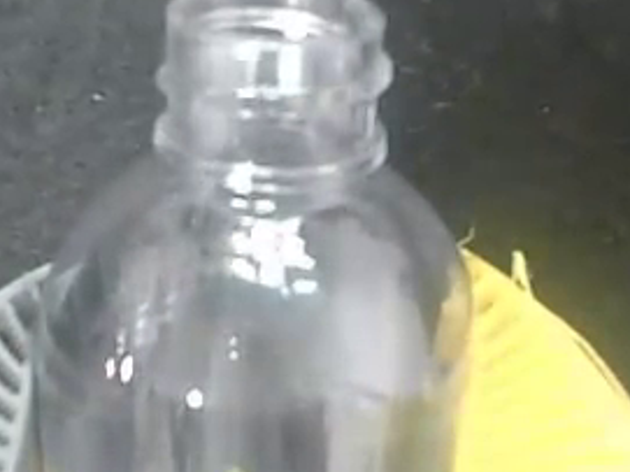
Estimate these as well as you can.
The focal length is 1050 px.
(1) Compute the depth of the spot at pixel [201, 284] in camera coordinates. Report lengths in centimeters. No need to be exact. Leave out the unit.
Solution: 10
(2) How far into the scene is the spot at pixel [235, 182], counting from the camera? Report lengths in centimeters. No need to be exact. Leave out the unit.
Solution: 10
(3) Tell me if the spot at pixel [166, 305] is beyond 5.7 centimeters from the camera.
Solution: Yes
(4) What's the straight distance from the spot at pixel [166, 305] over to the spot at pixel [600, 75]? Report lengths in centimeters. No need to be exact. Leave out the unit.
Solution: 7
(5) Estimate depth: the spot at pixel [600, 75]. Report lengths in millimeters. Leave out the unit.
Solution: 136
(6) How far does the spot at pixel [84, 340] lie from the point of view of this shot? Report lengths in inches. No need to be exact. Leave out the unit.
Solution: 4
